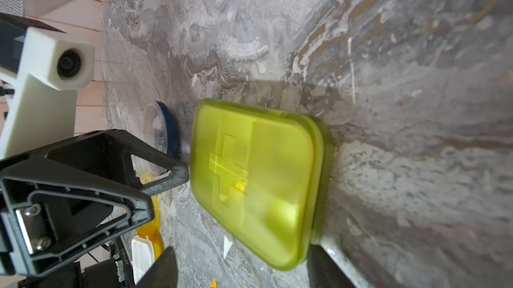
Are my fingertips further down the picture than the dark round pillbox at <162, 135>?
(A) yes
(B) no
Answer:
(A)
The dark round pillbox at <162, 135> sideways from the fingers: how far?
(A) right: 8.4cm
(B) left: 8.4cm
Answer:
(B)
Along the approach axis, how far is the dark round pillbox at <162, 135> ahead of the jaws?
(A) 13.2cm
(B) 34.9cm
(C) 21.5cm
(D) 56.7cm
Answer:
(A)
